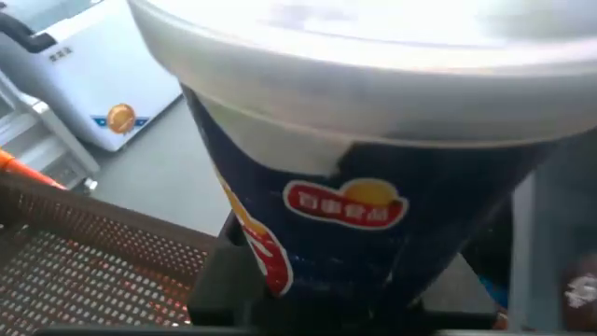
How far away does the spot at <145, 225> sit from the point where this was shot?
33.5 cm
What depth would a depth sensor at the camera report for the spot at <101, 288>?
35.4 cm
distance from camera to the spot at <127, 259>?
37.0 cm
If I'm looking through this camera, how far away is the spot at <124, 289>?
35.1 cm
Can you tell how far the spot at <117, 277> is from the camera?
36.0 cm
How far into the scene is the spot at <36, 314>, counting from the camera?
33.9 cm
